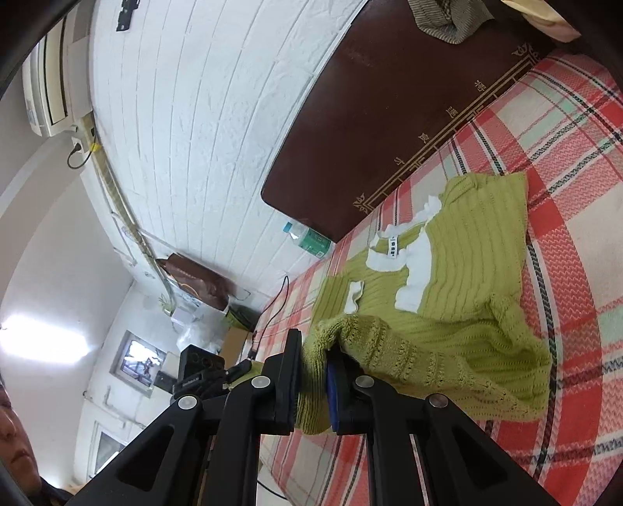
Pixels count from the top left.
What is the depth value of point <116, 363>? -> 1844 mm.
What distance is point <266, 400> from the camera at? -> 75 mm.
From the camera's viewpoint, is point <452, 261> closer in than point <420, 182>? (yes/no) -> Yes.
